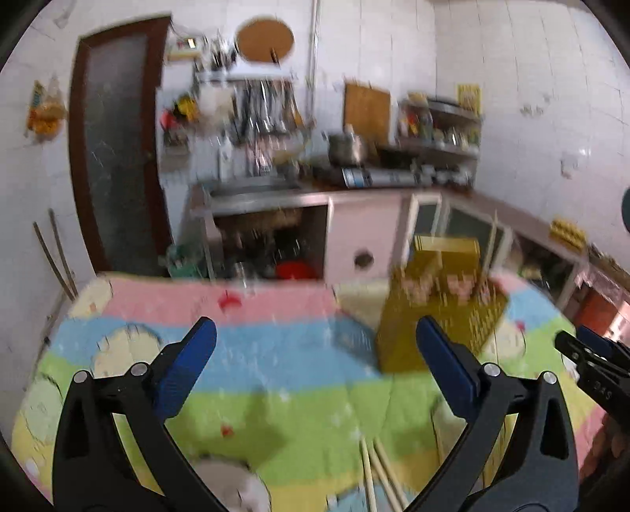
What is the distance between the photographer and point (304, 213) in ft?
4.313

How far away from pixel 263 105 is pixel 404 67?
1324mm

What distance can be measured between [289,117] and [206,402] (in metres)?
1.456

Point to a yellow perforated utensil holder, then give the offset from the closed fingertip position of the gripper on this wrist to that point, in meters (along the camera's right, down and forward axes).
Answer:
[437, 307], offset (0.127, 0.024, 0.094)

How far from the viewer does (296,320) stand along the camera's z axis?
36.4 cm

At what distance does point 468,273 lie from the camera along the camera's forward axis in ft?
0.957

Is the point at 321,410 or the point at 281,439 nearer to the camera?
the point at 281,439

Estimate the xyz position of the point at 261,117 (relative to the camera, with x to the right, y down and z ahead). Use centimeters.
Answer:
(-29.9, -75.3, 120.2)

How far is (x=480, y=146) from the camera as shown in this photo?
1569 mm

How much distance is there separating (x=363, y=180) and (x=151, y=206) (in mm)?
1241

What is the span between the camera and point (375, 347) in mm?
326

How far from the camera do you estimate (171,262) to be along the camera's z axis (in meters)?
1.175

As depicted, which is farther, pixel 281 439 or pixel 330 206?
pixel 330 206

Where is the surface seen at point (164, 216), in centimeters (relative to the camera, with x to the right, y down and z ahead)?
(-92.2, -21.0, 128.5)

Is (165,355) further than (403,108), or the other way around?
(403,108)

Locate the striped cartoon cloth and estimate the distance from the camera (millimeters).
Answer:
(244, 354), 299 millimeters

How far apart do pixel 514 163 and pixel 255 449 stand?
7.151 ft

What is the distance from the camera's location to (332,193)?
1.106 meters

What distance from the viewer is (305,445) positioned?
0.646ft
